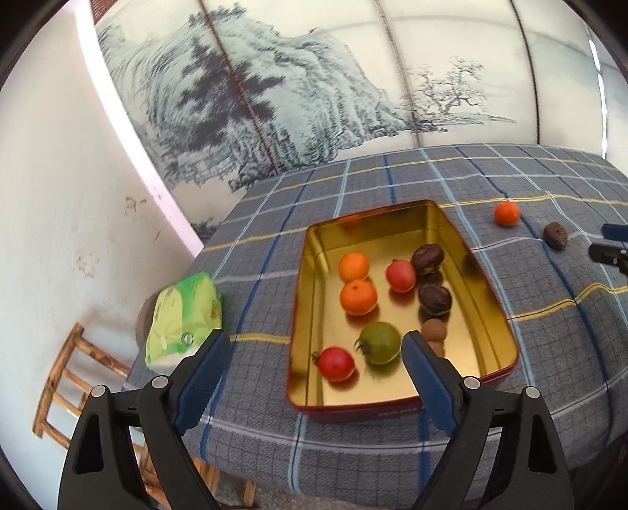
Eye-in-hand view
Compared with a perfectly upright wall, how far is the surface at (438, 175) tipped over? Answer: 90 degrees
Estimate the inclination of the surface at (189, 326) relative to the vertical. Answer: 45 degrees
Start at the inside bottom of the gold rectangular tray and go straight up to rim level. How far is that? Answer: 0.045 m
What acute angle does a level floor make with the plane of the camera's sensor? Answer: 54 degrees
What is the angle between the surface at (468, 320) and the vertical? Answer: 86 degrees
